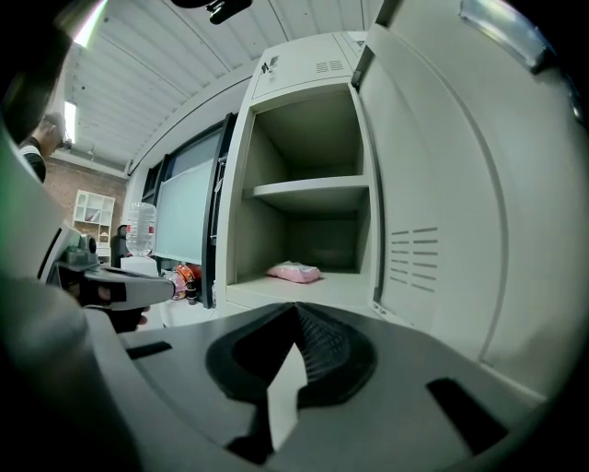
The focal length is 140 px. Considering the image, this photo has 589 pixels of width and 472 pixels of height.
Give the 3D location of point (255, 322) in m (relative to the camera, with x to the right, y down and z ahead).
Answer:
(-0.021, 0.048, 0.067)

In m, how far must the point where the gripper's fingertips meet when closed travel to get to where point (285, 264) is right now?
0.238

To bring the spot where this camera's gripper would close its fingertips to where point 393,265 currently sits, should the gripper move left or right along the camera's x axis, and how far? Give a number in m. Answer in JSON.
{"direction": "right", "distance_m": 0.126}

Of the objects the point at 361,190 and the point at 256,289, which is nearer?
the point at 256,289

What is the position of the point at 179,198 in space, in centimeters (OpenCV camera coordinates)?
(-159.0, -48.5, 156.1)

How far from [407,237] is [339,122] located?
0.386 m

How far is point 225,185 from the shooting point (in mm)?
256

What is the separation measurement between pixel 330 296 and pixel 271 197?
9.69 inches

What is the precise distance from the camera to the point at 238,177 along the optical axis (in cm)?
26.3

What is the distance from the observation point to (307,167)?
24.38 inches

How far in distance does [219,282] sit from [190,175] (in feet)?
6.413

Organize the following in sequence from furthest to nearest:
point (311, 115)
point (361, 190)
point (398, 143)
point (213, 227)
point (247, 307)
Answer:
1. point (213, 227)
2. point (311, 115)
3. point (361, 190)
4. point (247, 307)
5. point (398, 143)

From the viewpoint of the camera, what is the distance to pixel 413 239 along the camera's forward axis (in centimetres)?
11.4

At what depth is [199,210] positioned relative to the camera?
1360mm

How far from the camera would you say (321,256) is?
23.22 inches

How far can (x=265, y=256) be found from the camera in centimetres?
40.5

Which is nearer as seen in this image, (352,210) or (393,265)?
(393,265)

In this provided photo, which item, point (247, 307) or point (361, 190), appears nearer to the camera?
point (247, 307)

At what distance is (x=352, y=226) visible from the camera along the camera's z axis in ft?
1.832

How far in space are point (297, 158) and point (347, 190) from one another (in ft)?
1.241

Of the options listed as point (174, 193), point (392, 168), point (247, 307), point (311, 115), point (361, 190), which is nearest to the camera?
point (392, 168)

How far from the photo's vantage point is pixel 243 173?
274 mm

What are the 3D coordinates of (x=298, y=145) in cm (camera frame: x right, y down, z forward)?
(1.5, -32.3, 45.6)

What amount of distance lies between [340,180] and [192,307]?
160.7cm

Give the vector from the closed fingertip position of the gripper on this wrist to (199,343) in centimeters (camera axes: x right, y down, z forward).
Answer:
(-3.2, -0.8, -6.5)

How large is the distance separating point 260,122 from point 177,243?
1904mm

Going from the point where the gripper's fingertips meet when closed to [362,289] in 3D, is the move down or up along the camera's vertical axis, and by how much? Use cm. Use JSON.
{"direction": "down", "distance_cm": 5.4}
